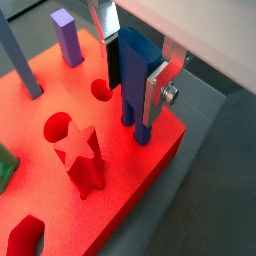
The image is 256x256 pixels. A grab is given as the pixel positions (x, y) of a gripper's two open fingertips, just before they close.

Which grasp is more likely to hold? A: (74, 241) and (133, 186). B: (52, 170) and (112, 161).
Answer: B

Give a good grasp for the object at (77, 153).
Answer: [[57, 185], [111, 144]]

